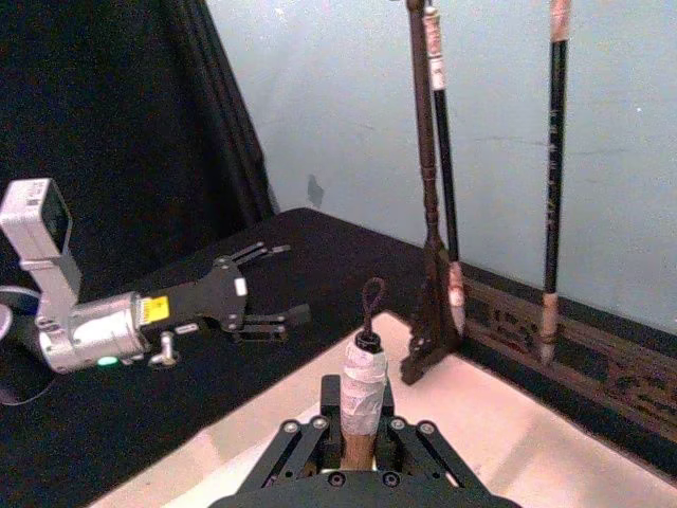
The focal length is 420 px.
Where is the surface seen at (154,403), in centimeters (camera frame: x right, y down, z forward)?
(-20.7, 17.1, 47.4)

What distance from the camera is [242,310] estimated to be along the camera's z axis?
14.39 inches

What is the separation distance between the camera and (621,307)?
43.1 centimetres

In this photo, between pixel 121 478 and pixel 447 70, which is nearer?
pixel 121 478

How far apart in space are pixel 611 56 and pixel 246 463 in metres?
0.467

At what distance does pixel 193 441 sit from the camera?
0.412 m

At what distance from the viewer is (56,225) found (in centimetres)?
28.1

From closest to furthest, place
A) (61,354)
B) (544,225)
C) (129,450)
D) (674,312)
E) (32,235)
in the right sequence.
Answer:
(32,235)
(61,354)
(674,312)
(129,450)
(544,225)

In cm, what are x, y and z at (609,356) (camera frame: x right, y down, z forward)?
(18.0, 6.7, 27.1)

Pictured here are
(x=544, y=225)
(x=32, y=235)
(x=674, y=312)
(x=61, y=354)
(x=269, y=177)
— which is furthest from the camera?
(x=269, y=177)

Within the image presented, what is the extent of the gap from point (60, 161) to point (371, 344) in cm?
89.0

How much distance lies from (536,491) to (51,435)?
1.640 ft

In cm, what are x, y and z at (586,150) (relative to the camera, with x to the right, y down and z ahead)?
(23.5, -9.7, 38.7)

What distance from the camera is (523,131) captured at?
429 millimetres

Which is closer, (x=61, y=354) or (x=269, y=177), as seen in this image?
(x=61, y=354)

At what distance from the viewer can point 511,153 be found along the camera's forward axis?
45.2 centimetres

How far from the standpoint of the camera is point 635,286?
0.408 m

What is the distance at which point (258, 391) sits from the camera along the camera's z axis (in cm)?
45.3

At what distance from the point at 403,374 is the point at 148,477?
0.260 metres

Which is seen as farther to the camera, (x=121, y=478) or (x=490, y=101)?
(x=490, y=101)

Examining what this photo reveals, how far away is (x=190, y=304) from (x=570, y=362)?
0.344 m

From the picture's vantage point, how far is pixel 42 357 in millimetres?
345

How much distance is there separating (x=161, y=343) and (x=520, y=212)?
0.404 m
